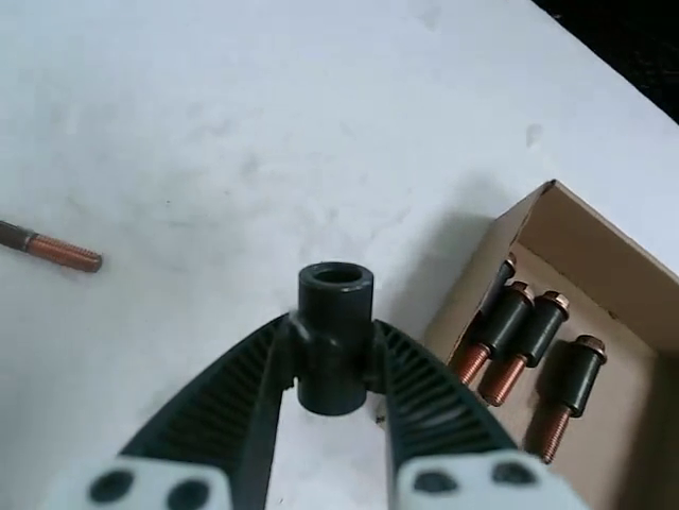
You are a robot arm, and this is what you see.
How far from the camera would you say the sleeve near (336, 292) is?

121 millimeters.

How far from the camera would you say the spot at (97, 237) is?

214 millimeters.

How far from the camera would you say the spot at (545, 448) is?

230 millimeters.

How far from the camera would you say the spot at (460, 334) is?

206 millimeters.

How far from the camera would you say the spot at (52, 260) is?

201 millimeters.

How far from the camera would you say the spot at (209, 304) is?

218 millimeters.

